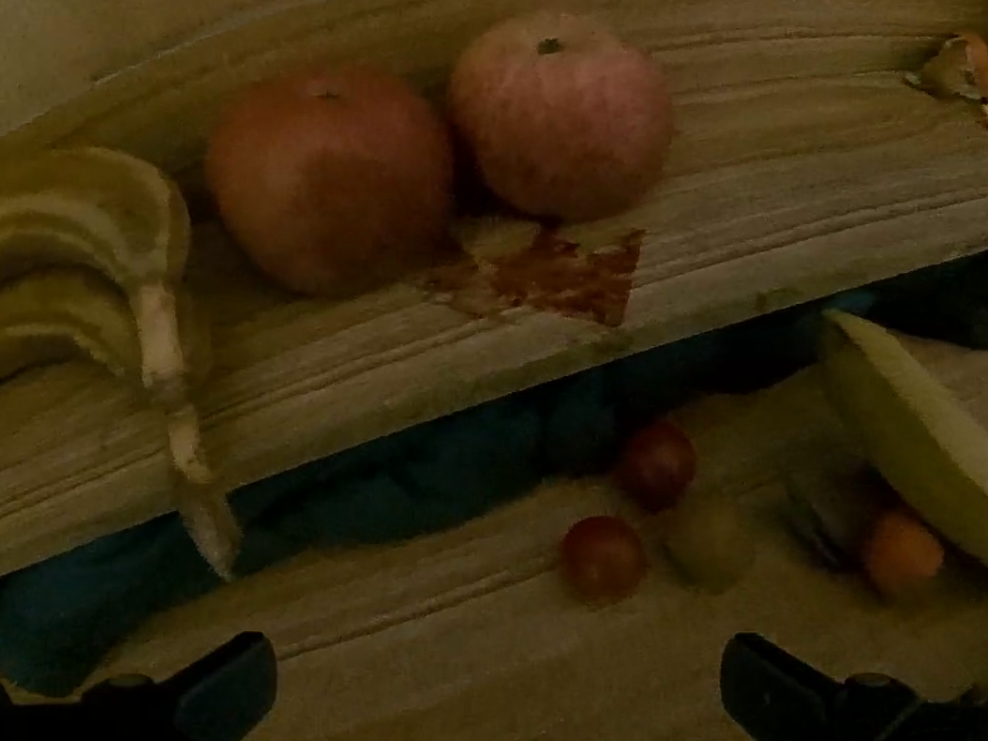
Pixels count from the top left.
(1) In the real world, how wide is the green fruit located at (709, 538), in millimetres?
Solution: Just about 25 millimetres.
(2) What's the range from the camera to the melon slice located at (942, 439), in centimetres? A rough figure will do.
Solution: Close to 17 centimetres.
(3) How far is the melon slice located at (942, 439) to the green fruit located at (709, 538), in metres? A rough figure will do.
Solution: Around 0.08 metres, point to point.
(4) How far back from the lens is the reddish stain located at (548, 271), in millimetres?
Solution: The reddish stain located at (548, 271) sits about 194 millimetres away.
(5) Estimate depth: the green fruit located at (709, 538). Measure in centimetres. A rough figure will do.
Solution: 20 centimetres from the camera.
